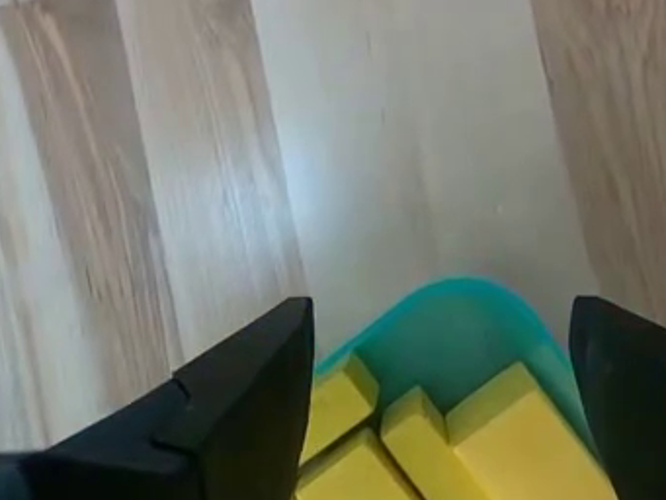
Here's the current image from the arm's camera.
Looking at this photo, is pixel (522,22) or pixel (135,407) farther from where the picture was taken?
pixel (522,22)

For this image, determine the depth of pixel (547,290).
19.8 cm

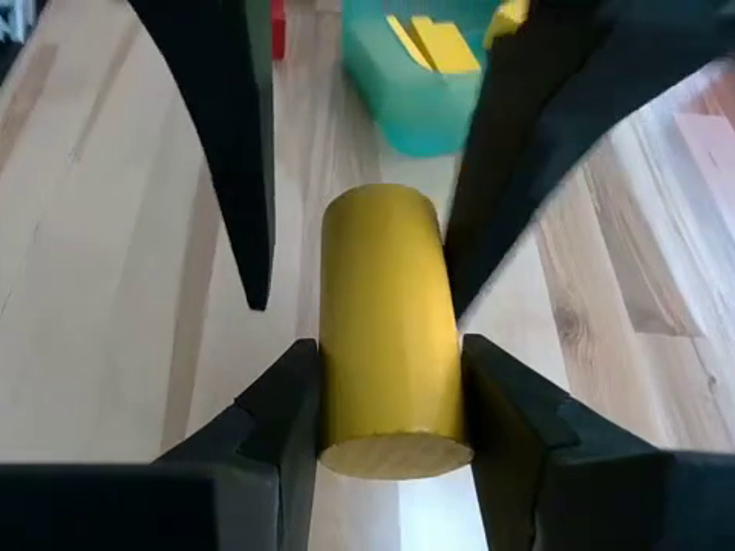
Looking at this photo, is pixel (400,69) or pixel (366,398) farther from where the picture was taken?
pixel (400,69)

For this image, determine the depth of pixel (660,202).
32.9 cm

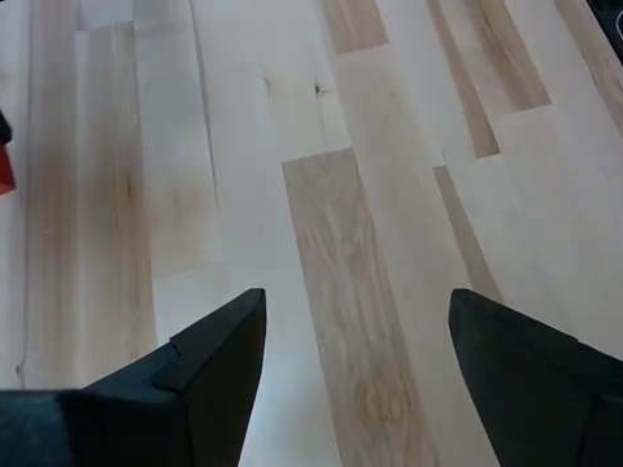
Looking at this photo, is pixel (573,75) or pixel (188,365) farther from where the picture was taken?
pixel (573,75)

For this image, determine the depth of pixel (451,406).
21.1 cm

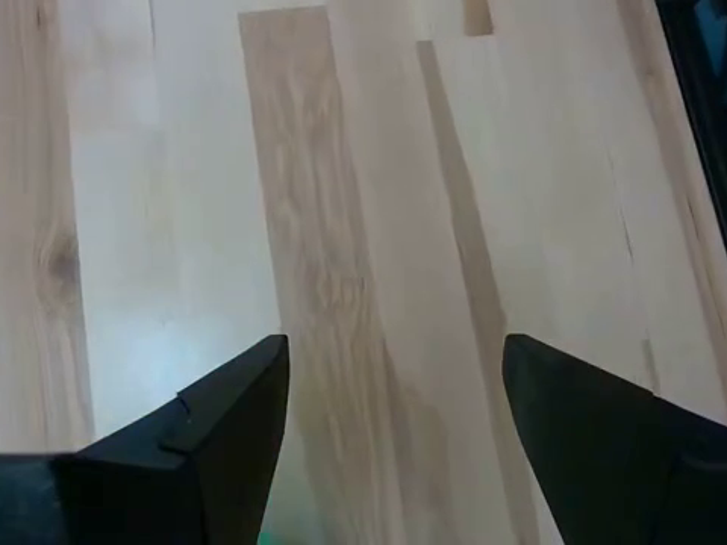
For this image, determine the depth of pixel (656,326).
24.7 cm

